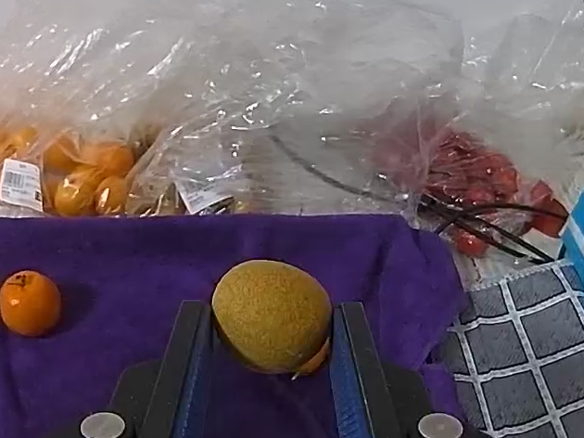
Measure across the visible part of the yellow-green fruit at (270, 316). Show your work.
Real size ≈ 2.4 cm
Edge pixels: (264, 374), (276, 261)
Size in pixels = √((276 − 264)² + (374 − 261)²) = 114 px
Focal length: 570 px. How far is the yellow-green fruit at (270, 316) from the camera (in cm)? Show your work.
Distance from the camera = focal length × real size / size in pixels = 570 × 2.4 / 114 = 12.0 cm
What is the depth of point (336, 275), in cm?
36.7
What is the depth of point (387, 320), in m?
0.335
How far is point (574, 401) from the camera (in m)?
0.280
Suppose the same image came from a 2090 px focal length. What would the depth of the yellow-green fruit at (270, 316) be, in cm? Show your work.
Distance from the camera = focal length × real size / size in pixels = 2090 × 2.4 / 114 = 44.0 cm
